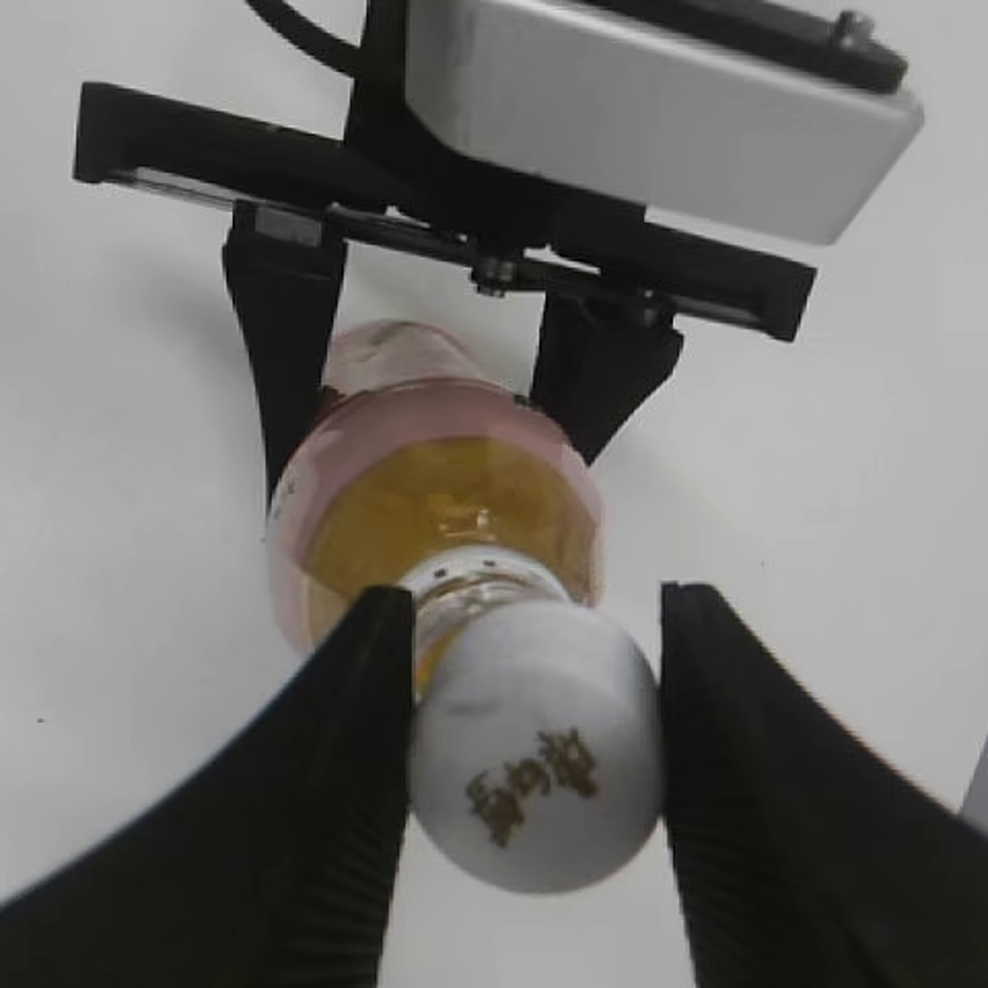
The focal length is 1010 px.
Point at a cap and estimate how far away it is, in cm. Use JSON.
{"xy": [534, 766], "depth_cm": 11.1}
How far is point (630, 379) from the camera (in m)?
0.25
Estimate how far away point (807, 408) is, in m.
0.49
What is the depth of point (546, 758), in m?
0.11
